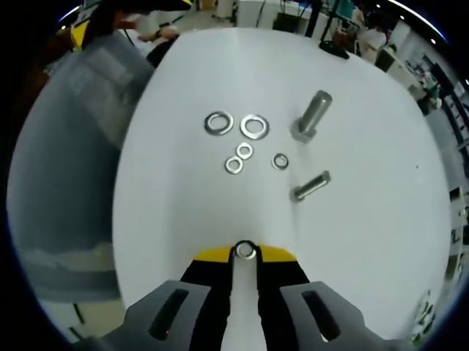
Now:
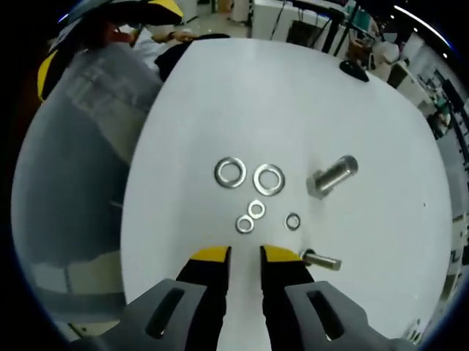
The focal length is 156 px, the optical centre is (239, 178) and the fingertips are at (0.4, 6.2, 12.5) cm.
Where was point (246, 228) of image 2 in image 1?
[235, 168]
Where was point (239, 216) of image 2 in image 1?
[229, 157]
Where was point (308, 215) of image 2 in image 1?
[295, 155]
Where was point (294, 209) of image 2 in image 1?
[281, 150]
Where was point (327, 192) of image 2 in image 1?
[311, 135]
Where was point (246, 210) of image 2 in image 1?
[235, 152]
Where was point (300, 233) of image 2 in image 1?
[288, 171]
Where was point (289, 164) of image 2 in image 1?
[273, 116]
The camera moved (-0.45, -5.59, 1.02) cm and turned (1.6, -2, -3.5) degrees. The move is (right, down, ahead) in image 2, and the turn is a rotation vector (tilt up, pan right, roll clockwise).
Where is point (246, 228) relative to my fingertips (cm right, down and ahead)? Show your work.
In image 1: (235, 168)
Lens distortion: small
Corrected for the turn = (235, 168) rotated by (-1.6, 2, 3.5) degrees = (241, 172)
Disparity in y = 172 - 228 = -56 px
Pixels from centre = 172 - 178 = -6 px
Depth = (focal length * move down - pixels from centre * move ahead) / disparity = (156 * (-5.59) - (-6) * 1.02) / (-56) = (-872.04 - (-6.12)) / (-56) = -865.92 / (-56) = 15.5 cm
Right of the camera: about 0.7 cm
Down from the camera: about 5.2 cm
Offset = (right, down, depth) - fingertips = (0.7, 5.2, 15.5) - (0.4, 6.2, 12.5) = (0.3, -1.0, 3.0) cm
Between the fingers? no
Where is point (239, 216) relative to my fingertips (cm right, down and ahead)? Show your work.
In image 1: (229, 157)
Lens distortion: small
Corrected for the turn = (229, 157) rotated by (-1.6, 2, 3.5) degrees = (236, 161)
Disparity in y = 161 - 216 = -55 px
Pixels from centre = 161 - 178 = -17 px
Depth = (focal length * move down - pixels from centre * move ahead) / disparity = (156 * (-5.59) - (-17) * 1.02) / (-55) = (-872.04 - (-17.34)) / (-55) = -854.7 / (-55) = 15.5 cm
Right of the camera = (x - centre x) * depth / focal length = (239 - 239) * 15.5 / 156 = 0.0 cm
Down from the camera = (y - centre y) * depth / focal length = (216 - 178) * 15.5 / 156 = 3.8 cm
Offset = (right, down, depth) - fingertips = (0.0, 3.8, 15.5) - (0.4, 6.2, 12.5) = (-0.4, -2.4, 3.0) cm
Between the fingers? no
